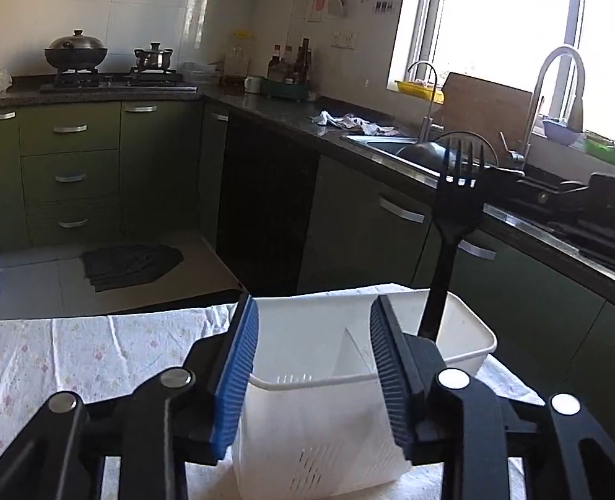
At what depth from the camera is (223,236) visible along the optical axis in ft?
5.532

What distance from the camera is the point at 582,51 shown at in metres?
0.916

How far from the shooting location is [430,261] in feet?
2.643

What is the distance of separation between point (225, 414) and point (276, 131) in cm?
119.3

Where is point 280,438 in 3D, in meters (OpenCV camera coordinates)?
(-0.014, 0.097, 0.178)

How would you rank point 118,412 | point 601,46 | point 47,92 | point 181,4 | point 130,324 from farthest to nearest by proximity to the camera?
point 181,4, point 47,92, point 601,46, point 130,324, point 118,412

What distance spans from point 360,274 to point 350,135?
1.332 ft

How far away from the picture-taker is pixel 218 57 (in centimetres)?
207.8

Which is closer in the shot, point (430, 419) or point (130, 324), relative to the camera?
point (430, 419)

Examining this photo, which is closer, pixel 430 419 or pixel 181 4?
pixel 430 419

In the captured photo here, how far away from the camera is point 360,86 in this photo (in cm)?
160.2

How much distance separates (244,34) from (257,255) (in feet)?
4.694

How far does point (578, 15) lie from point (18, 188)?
7.473ft

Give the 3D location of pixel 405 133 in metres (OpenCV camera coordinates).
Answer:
(0.368, -0.429, 1.341)

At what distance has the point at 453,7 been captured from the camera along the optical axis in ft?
4.117

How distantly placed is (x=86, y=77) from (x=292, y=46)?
108.4cm

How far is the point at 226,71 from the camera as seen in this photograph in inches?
81.57

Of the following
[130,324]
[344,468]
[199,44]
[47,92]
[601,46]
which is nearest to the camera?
[344,468]

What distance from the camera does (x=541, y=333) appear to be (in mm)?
606

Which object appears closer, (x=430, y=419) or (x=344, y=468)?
(x=430, y=419)

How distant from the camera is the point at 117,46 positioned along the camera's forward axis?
5.494 feet

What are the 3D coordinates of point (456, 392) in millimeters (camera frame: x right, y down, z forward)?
(32, 32, 75)

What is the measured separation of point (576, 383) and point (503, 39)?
1212 millimetres
